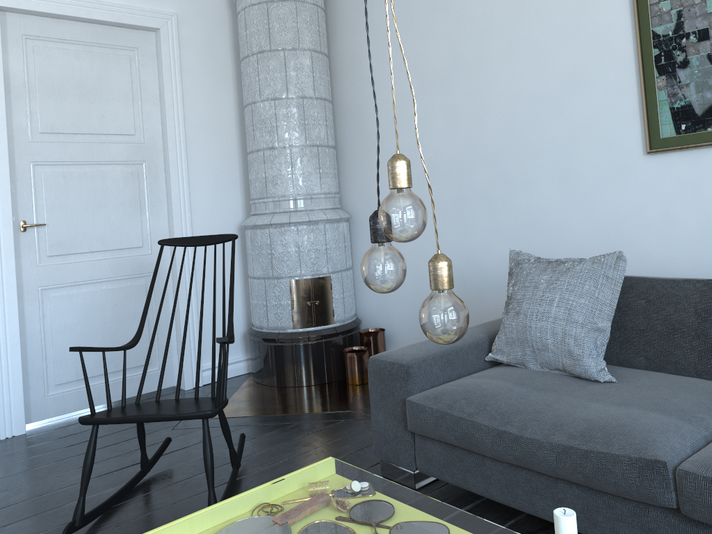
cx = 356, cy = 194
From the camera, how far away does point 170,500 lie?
2.38 metres

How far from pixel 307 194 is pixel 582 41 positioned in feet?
6.12

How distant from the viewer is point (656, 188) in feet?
8.86

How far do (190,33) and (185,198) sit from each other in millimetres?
1132

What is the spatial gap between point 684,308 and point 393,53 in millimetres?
2323

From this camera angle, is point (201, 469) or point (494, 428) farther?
point (201, 469)

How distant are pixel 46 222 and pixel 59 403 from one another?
1.05 m

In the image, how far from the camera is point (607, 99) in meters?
2.85

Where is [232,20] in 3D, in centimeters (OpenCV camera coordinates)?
(-88, -124, 439)

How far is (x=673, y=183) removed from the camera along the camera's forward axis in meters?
2.64

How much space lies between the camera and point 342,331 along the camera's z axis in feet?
12.8

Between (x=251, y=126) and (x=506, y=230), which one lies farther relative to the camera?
(x=251, y=126)

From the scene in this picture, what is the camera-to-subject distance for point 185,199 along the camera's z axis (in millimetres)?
4030

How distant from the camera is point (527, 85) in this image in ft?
10.4

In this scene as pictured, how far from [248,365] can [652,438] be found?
3.05 metres

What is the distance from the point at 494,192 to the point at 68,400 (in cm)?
272

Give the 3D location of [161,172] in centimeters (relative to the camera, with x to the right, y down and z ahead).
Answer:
(-127, -14, 402)

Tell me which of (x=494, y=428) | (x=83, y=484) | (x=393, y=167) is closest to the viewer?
(x=393, y=167)

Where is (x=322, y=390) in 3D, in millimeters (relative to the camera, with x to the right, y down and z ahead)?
(-203, 1183, 3689)

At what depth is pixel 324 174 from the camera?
4.01 metres

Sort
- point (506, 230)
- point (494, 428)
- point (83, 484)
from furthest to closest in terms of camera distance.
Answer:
point (506, 230), point (83, 484), point (494, 428)

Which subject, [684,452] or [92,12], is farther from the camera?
[92,12]

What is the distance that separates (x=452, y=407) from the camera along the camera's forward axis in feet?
7.00
